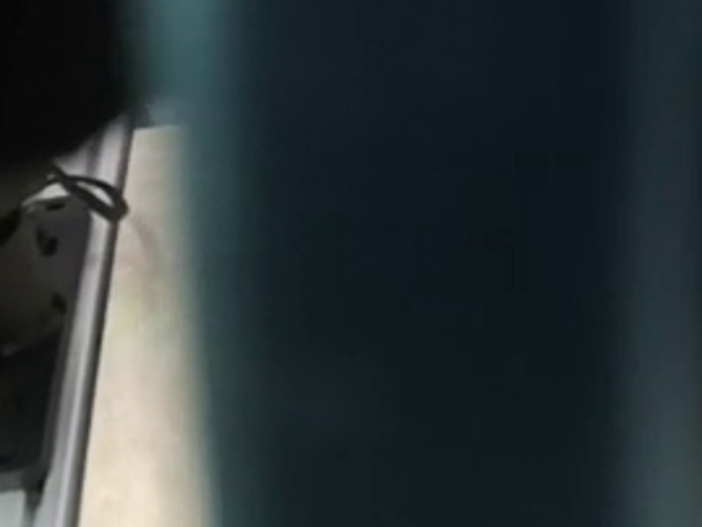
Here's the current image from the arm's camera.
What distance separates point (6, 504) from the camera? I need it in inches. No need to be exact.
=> 22 inches from the camera.
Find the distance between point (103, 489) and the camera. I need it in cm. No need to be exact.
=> Its depth is about 55 centimetres.
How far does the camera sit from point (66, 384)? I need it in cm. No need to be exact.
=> Its depth is about 61 centimetres.
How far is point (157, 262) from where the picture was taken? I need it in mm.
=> Approximately 672 millimetres.
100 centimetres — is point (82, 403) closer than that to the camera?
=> yes
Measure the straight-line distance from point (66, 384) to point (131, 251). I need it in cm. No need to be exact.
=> 10 centimetres or so.
